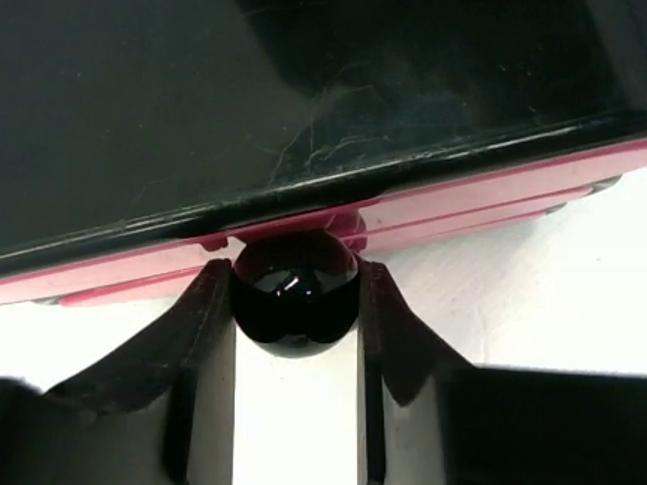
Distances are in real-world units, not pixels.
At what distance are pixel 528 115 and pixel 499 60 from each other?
0.011 meters

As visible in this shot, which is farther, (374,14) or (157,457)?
(374,14)

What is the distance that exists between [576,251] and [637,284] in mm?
31

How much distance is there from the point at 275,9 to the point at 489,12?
0.039 metres

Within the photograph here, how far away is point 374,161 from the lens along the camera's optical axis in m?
0.104

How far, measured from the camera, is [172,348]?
92mm

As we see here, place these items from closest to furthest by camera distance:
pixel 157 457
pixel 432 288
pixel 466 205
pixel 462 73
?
pixel 157 457
pixel 462 73
pixel 466 205
pixel 432 288

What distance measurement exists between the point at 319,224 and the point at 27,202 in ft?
0.197

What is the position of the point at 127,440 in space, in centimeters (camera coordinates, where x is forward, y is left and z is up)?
(7.0, 2.3, -2.3)

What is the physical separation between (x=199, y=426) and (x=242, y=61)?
0.220 ft

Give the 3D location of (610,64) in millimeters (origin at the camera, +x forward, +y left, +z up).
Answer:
(101, -51, 32)

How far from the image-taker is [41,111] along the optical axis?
0.367 feet

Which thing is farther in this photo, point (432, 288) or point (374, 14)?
point (432, 288)

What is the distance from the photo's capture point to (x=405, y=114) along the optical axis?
0.339 ft

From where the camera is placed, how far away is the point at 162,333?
0.096 metres

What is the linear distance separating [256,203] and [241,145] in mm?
11

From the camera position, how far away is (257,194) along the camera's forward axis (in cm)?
10.6

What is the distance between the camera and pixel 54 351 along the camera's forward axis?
30.1 cm

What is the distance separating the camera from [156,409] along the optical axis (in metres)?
0.081

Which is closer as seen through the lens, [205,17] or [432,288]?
[205,17]

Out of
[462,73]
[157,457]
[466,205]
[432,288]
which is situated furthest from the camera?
[432,288]

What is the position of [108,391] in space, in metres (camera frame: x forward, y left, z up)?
(0.068, 0.025, -0.017)

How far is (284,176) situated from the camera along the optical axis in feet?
0.345
